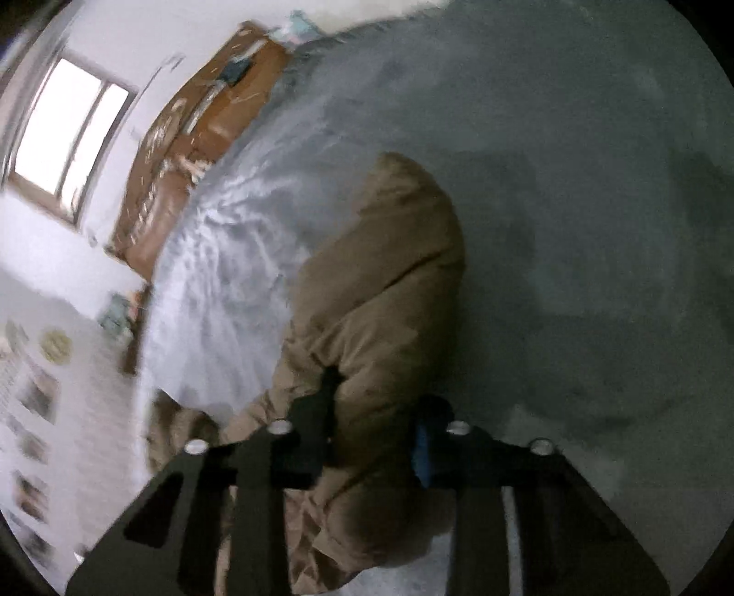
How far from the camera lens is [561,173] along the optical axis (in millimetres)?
103

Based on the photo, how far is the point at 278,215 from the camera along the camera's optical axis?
1.098 ft

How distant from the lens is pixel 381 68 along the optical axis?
0.31 meters

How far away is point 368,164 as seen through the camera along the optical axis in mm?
224

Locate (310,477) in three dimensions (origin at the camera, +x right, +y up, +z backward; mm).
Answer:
(-16, -47, -61)

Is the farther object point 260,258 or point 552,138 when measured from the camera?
point 260,258

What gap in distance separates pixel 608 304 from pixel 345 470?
0.11 m

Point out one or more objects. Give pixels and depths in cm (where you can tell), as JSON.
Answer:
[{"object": "bright window", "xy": [69, 133]}, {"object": "wooden headboard", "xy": [216, 124], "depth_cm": 123.7}]

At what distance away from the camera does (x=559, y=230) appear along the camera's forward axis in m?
0.10

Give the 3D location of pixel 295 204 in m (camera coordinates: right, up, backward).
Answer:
(-0.088, 0.109, -0.306)

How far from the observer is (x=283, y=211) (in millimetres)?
327

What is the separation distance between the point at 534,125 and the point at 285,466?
197mm

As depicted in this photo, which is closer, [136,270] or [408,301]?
[408,301]

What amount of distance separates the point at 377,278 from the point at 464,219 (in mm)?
66

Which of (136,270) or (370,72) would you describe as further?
(136,270)

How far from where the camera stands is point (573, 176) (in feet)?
0.32

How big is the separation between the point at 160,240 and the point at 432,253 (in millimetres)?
2103

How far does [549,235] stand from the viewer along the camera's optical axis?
10.2 cm
